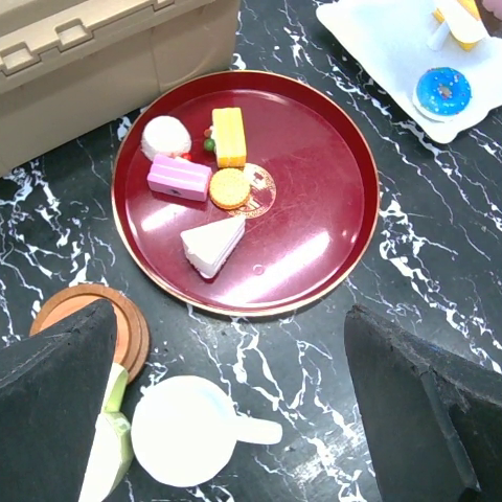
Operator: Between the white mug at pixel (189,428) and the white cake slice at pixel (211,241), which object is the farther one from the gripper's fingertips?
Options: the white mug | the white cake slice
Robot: the white cake slice
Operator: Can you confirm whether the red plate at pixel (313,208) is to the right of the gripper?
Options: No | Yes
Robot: Yes
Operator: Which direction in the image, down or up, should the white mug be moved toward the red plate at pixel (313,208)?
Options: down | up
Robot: up
